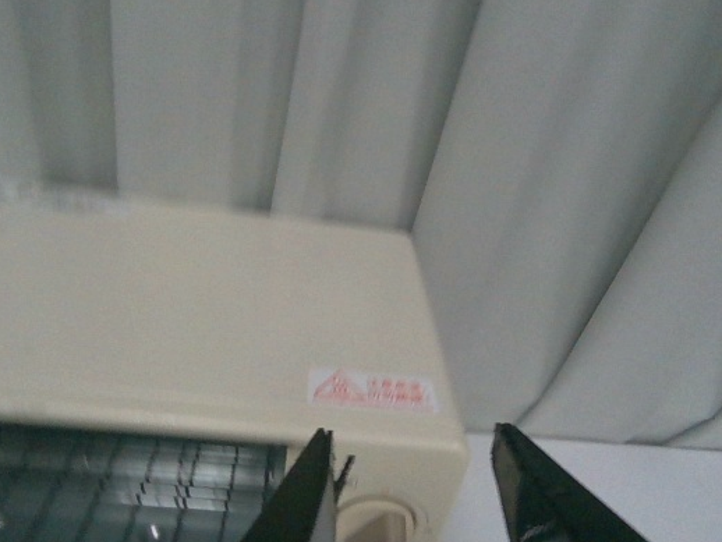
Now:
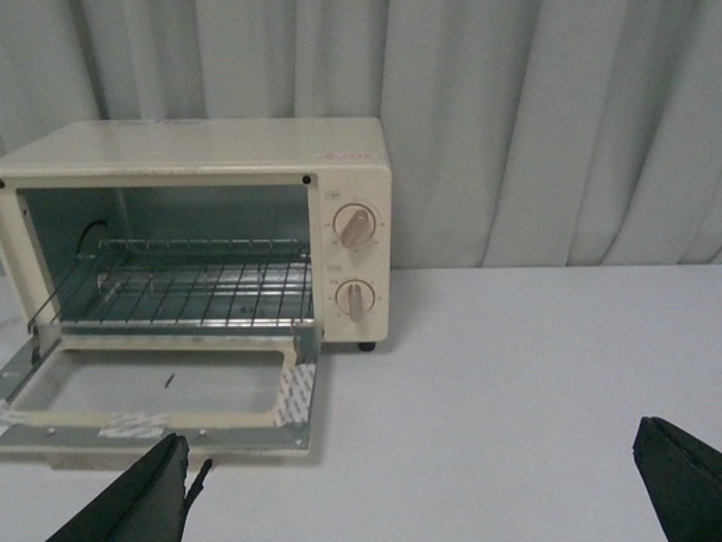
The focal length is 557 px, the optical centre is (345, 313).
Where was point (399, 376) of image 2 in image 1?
hidden
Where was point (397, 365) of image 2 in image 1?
hidden
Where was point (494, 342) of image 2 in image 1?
hidden
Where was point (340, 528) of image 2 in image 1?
out of view
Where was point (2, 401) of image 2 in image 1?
out of view
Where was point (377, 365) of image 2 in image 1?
hidden
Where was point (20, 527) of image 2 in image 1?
out of view
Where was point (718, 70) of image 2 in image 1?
out of view
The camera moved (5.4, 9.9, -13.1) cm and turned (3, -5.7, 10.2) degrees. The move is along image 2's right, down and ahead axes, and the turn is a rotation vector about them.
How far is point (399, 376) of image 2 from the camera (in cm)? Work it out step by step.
Match in image 1: hidden, so can't triangulate
Estimated depth ≈ 54.8 cm
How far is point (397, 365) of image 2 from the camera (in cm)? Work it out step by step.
Match in image 1: hidden, so can't triangulate
Estimated depth ≈ 56.5 cm
